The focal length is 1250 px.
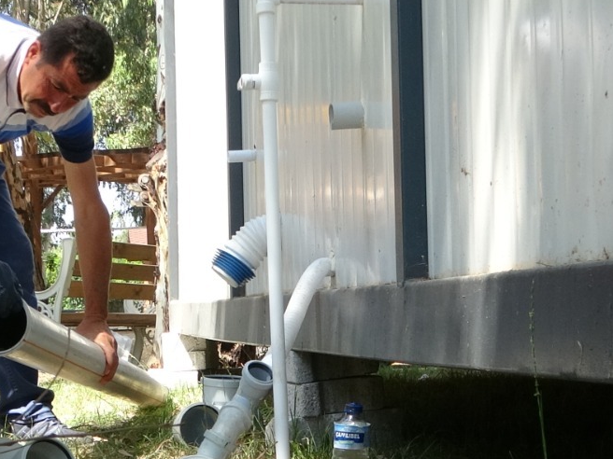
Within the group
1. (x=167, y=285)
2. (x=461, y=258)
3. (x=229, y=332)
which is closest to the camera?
(x=461, y=258)

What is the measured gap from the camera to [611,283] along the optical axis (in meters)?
2.15

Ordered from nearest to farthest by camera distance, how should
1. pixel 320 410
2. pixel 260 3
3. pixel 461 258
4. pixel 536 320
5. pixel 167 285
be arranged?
pixel 536 320 → pixel 461 258 → pixel 260 3 → pixel 320 410 → pixel 167 285

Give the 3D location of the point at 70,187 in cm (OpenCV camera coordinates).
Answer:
(-93, -17, 493)

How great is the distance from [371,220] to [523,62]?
1080 mm

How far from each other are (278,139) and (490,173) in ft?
7.80

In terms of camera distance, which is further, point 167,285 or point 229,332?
point 167,285

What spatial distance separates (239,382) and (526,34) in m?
1.89

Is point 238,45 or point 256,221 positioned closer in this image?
point 256,221

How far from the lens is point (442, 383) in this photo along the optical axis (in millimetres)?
6543

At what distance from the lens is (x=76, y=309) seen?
734 inches

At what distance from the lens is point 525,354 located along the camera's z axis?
2489 millimetres

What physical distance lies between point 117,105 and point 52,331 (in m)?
22.9

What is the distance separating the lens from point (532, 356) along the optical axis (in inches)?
96.7

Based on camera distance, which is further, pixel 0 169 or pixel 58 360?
pixel 0 169

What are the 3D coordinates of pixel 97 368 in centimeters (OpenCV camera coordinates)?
(-69, 46, 412)

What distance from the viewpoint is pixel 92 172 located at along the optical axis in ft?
16.0

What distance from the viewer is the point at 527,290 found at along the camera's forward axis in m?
2.51

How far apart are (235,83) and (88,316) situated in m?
2.58

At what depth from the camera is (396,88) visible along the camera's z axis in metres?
3.33

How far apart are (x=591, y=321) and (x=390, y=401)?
12.2 feet

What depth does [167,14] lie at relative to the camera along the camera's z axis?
9.77 metres

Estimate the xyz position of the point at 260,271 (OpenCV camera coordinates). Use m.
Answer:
(-0.19, 0.18, 5.22)
